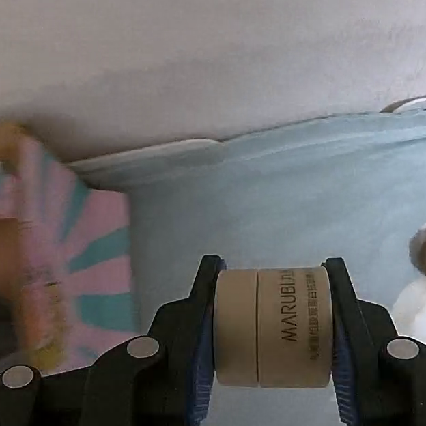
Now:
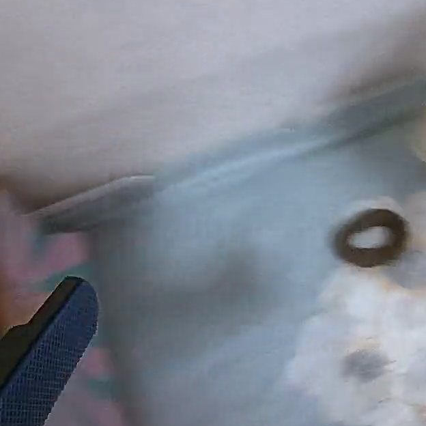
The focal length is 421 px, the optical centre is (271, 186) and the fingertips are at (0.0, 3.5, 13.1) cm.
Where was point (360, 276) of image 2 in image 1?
out of view
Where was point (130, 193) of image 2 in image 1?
[190, 157]
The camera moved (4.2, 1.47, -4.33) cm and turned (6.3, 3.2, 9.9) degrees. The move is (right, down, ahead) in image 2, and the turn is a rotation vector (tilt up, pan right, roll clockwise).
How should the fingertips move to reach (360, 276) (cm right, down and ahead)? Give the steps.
Match in image 1: out of view, so can't triangulate
Estimated depth ≈ 30.5 cm
Right of the camera ≈ 6.7 cm
Down from the camera ≈ 6.7 cm
From the fingertips = (right, down, depth) - fingertips = (6.7, 6.7, 30.5) - (0.0, 3.5, 13.1) = (6.7, 3.2, 17.4) cm
If I closed now, would that point be between the fingertips? no
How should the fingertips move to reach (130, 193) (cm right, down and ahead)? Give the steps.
Match in image 1: (190, 157)
Lens distortion: too large to triangulate
Estimated depth ≈ 32.5 cm
Right of the camera ≈ -11.3 cm
Down from the camera ≈ 0.6 cm
From the fingertips = (right, down, depth) - fingertips = (-11.3, 0.6, 32.5) - (0.0, 3.5, 13.1) = (-11.3, -2.9, 19.4) cm
If I closed now, would that point be between the fingertips? no
